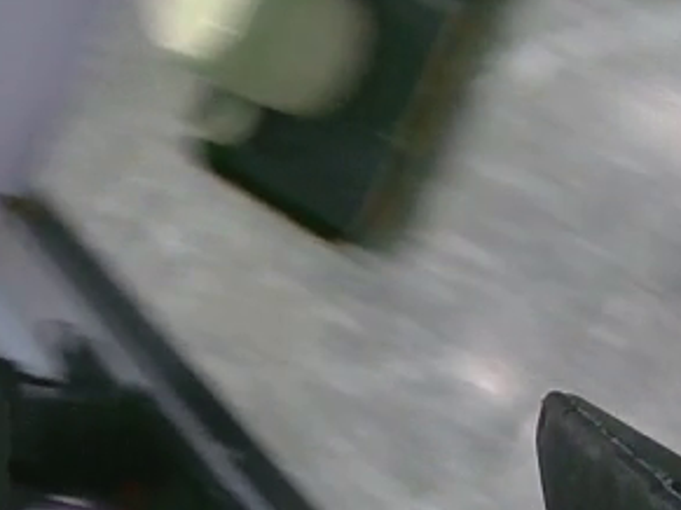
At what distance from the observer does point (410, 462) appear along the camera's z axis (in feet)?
1.544

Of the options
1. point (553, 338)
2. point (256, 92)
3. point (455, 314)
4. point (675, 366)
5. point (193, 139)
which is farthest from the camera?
point (193, 139)

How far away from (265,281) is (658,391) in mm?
253

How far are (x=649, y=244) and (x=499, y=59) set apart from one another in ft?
0.429

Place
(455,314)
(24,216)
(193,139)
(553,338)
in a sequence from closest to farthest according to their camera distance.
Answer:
(553,338) → (455,314) → (193,139) → (24,216)

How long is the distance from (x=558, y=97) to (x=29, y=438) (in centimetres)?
34.9

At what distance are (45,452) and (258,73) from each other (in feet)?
0.837

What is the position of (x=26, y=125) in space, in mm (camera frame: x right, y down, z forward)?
(-268, -111, 781)

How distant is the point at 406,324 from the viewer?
488 millimetres

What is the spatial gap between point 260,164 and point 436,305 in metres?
0.167

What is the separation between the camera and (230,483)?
55.1 cm

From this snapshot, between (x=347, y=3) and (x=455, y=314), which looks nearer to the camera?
(x=455, y=314)

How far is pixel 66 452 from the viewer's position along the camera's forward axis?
21.64 inches

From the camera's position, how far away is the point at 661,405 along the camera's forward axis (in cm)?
39.2

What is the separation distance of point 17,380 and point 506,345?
29.1cm

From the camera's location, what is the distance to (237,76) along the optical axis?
51.5cm

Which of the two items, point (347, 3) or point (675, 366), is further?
point (347, 3)

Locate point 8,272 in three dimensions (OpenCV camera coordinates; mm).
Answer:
(-280, 15, 764)

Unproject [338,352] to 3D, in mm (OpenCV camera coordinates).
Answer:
(-2, 55, 516)

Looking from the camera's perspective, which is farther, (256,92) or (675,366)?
(256,92)

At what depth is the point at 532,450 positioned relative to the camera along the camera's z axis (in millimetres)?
427

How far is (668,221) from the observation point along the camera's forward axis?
0.405 m

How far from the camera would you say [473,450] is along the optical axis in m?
0.447
